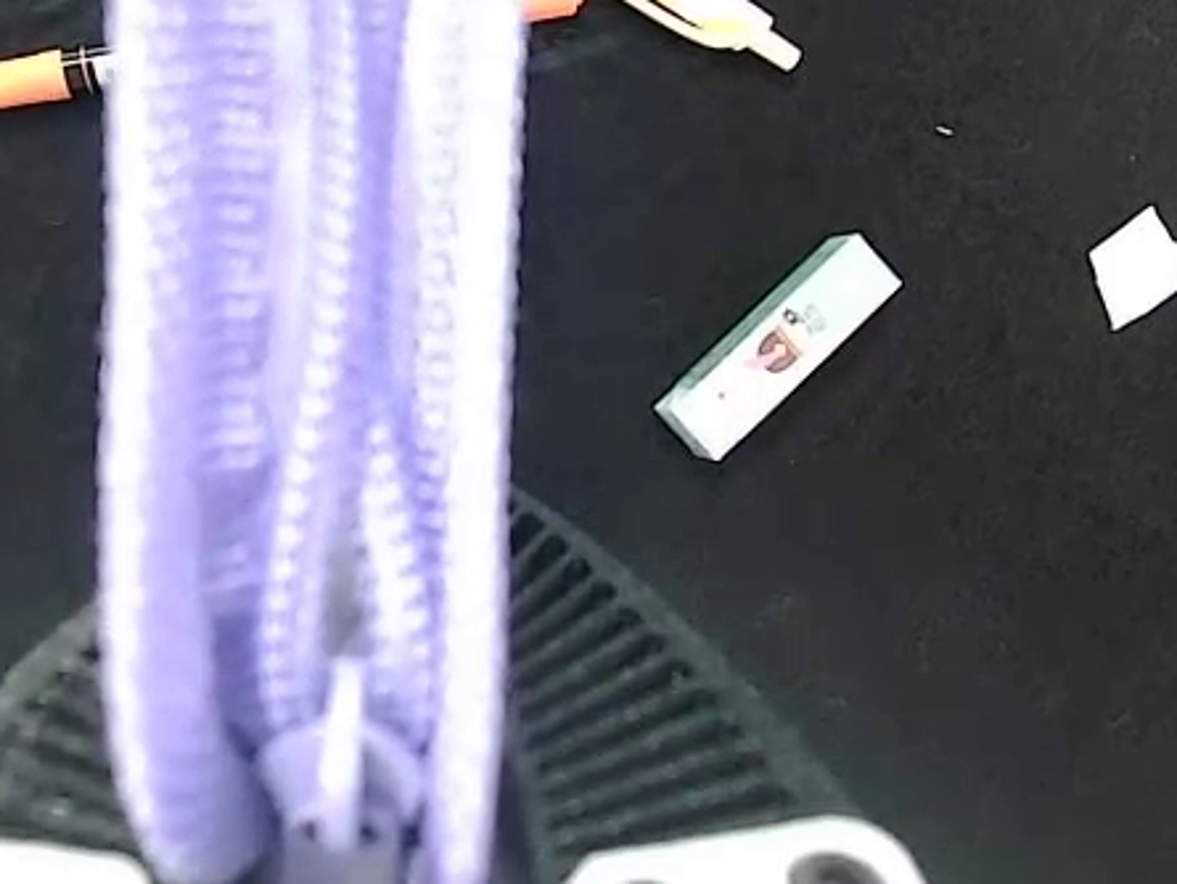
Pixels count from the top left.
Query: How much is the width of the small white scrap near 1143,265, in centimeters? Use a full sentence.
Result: The estimated width of the small white scrap near 1143,265 is 2.4 centimeters.
